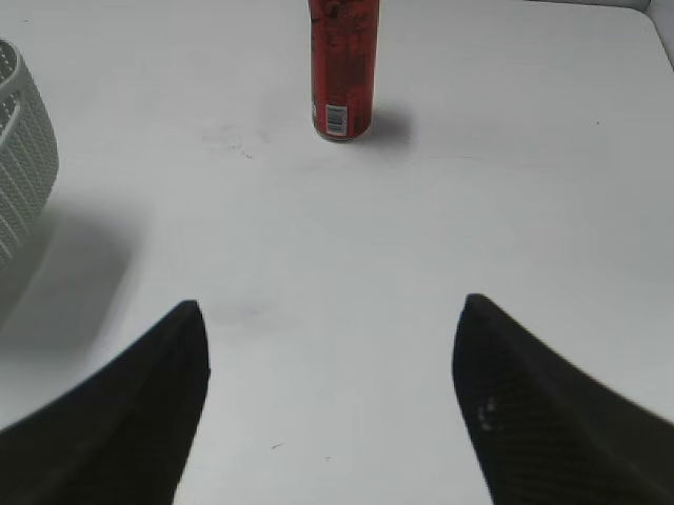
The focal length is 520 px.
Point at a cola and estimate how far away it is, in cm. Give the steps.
Location: (343, 68)
Edge pixels: (311, 71), (374, 71)
Size in the image = 374 - 311 = 63 px
Actual size ≈ 5.2 cm
Depth = focal length · actual size / size in the image = 520 · 5.2 / 63 = 42.9 cm
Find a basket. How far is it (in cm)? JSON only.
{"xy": [21, 169], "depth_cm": 30.8}
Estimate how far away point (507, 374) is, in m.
0.092
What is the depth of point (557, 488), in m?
0.074
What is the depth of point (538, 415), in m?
0.080
